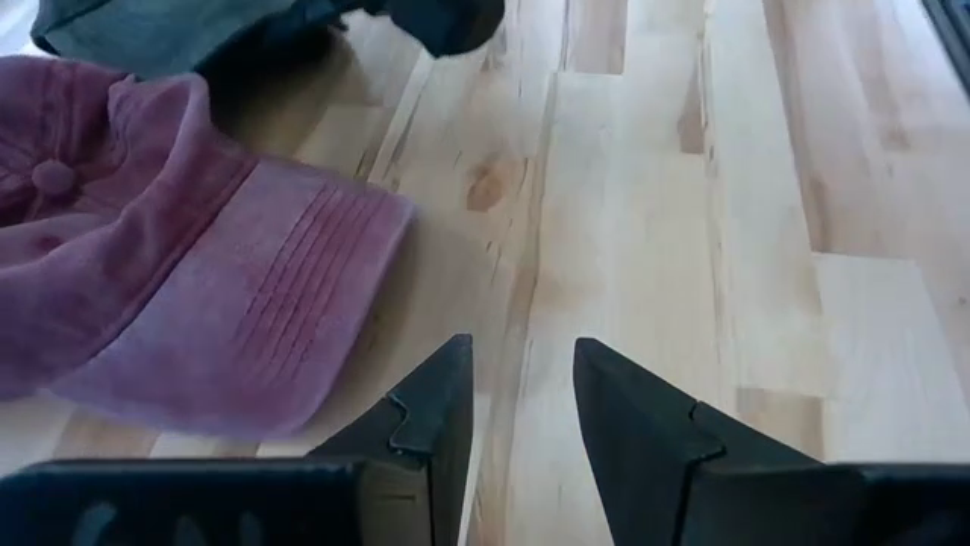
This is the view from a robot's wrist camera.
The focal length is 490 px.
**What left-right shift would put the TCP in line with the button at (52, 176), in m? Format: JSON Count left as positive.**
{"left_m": 0.218}

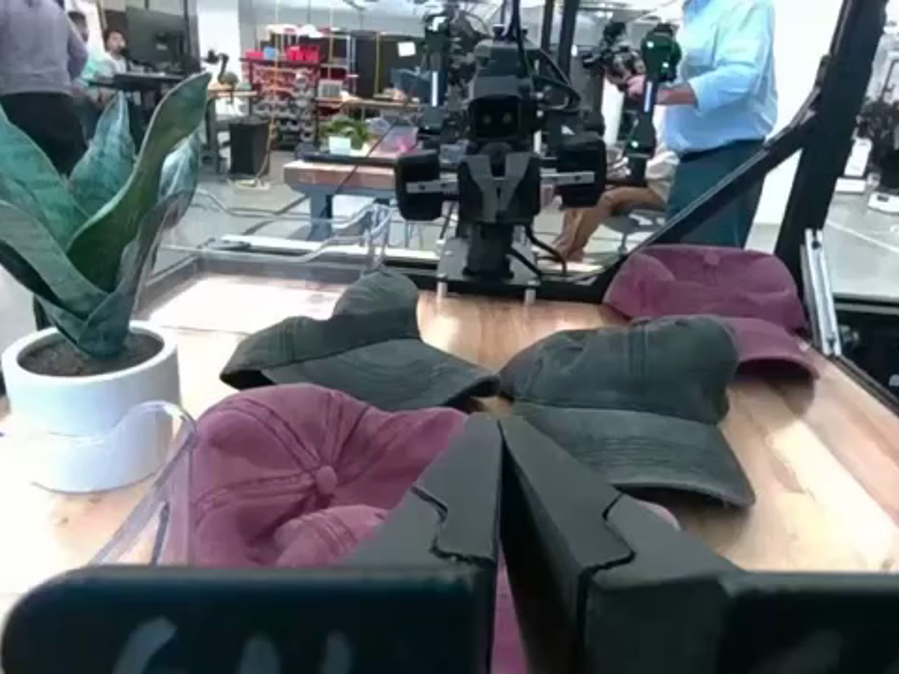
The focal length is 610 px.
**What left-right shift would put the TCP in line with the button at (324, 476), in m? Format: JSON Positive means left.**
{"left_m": 0.083}

